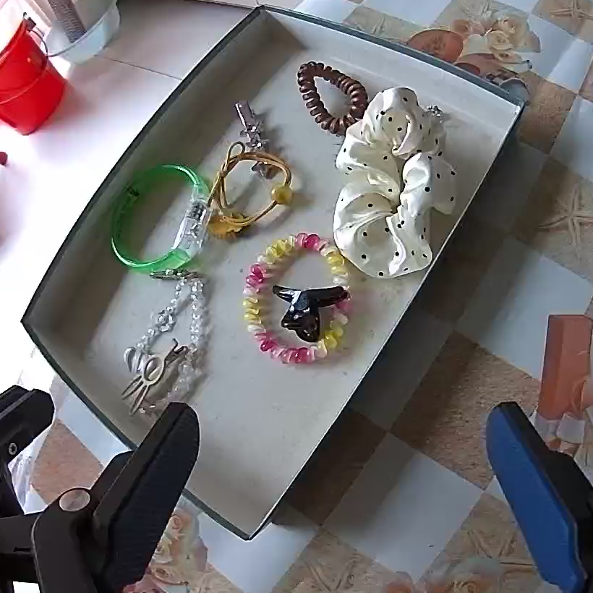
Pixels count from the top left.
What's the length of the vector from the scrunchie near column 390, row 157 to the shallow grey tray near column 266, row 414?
163 mm
